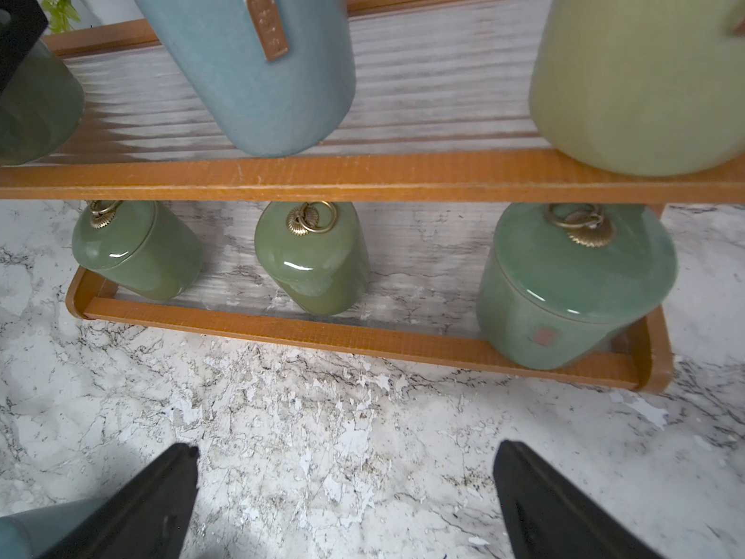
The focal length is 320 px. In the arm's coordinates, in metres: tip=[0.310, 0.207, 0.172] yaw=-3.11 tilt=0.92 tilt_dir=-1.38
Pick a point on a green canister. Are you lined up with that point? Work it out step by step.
Green canister: pixel (28, 112)
Where the gripper would land if lowered vertically: (383, 451)
Error right in the image ≈ -0.182 m
Error up in the image ≈ 0.164 m
Image right, in the arm's axes = (cos(yaw), sin(yaw)) = (cos(-3.11), sin(-3.11)) = (-1.000, -0.032)
Image up, in the arm's axes = (-sin(yaw), cos(yaw)) = (0.032, -1.000)
Move = error right × image right + error up × image up = -0.182 × (-1.000, -0.032) + 0.164 × (0.032, -1.000) = (0.187, -0.158) m
Target = tip + move = (0.310, 0.207) + (0.187, -0.158) = (0.497, 0.049) m
Length of the move = √(0.187² + (-0.158)²) = 0.245 m
Lined up (within 0.02 m)? 0.245 ≥ 0.02, so no
